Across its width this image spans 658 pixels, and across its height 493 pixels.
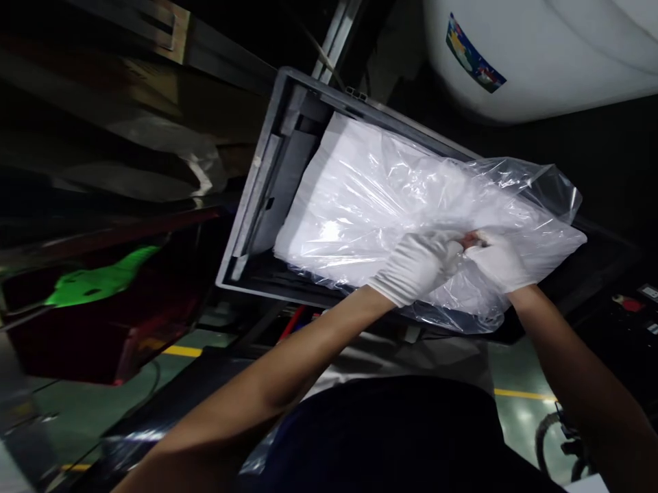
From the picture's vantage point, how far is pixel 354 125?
0.999 feet

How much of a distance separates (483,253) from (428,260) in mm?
88

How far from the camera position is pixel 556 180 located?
187 millimetres

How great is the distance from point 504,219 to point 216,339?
2202mm

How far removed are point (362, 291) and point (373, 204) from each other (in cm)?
16.0

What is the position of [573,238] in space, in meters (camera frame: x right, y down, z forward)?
(0.401, -0.017, 0.256)

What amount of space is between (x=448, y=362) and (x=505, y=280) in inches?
12.07

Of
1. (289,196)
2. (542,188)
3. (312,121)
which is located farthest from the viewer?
(289,196)

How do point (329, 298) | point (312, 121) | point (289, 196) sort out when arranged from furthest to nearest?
point (329, 298)
point (289, 196)
point (312, 121)

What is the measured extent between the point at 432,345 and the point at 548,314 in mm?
304

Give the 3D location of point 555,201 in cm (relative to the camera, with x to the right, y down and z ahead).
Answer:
(26.8, -8.0, 19.6)

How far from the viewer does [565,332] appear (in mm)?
178

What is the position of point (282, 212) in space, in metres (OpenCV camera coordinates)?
(-0.059, -0.066, 0.400)

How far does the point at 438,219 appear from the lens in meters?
0.309

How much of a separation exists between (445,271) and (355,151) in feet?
0.783

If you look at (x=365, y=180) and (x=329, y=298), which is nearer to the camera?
(x=365, y=180)

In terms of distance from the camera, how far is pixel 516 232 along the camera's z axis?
11.41 inches

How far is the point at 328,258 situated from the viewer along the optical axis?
1.370 feet

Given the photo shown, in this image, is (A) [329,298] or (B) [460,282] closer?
(B) [460,282]

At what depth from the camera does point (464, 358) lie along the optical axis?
0.397m

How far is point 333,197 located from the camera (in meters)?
0.360

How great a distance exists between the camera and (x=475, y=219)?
12.19 inches
